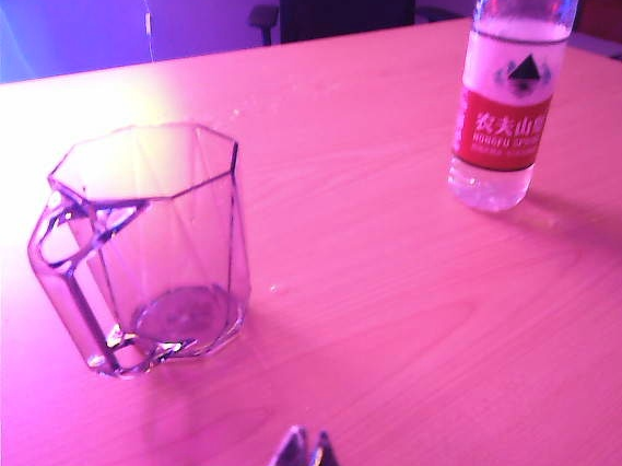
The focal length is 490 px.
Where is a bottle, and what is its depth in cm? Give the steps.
Position in the image: (520, 30)
Edges: (462, 84), (549, 102)
Size in pixels = sqrt((549 - 462)^2 + (102 - 84)^2) = 89 px
Physical size ≈ 5.9 cm
Distance = focal length * physical size / size in pixels = 490 * 5.9 / 89 = 32.5 cm
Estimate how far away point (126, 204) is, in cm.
19.1
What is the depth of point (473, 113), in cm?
34.7
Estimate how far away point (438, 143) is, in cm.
49.0
